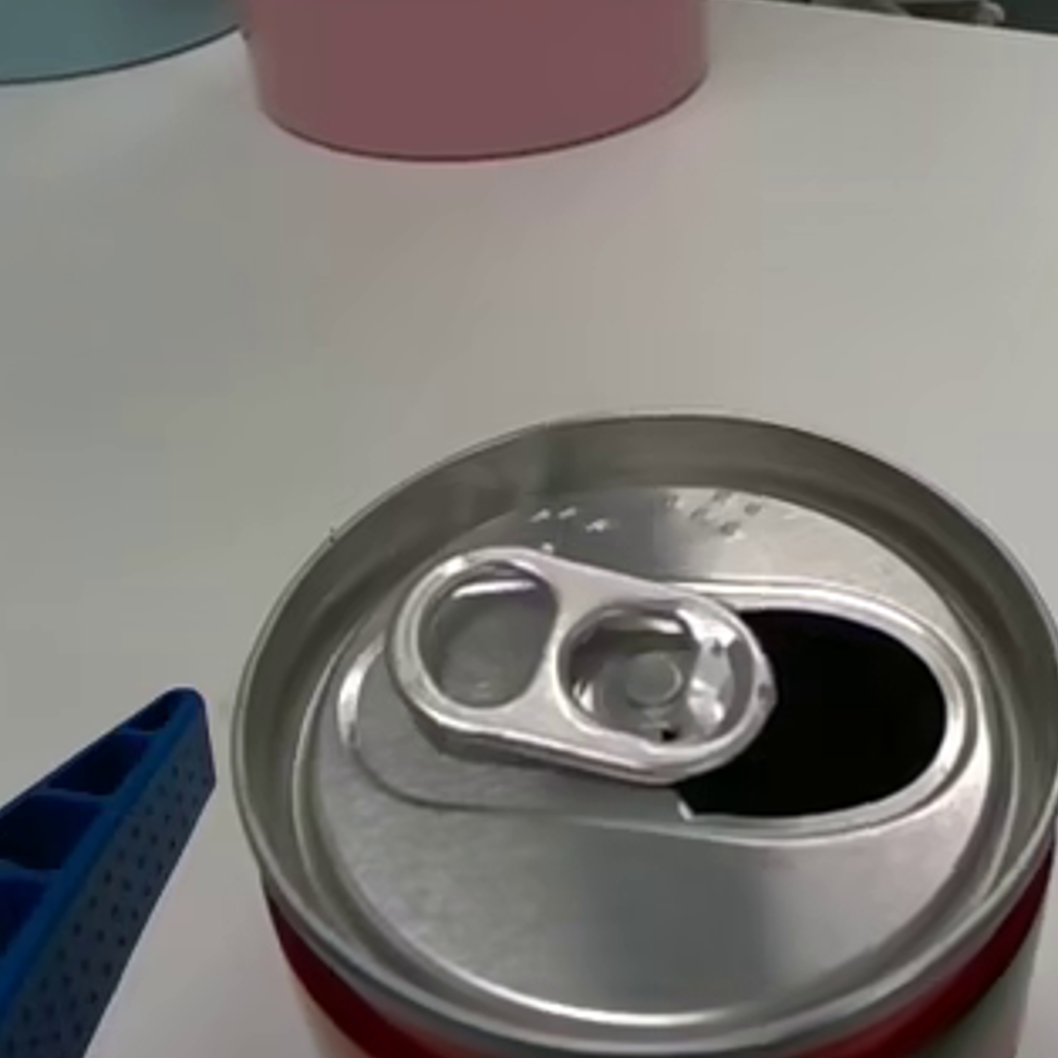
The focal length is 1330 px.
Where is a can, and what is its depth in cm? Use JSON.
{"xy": [665, 874], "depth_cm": 7.3}
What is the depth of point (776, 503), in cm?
9.8
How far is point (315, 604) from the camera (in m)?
0.09
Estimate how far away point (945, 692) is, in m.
0.08
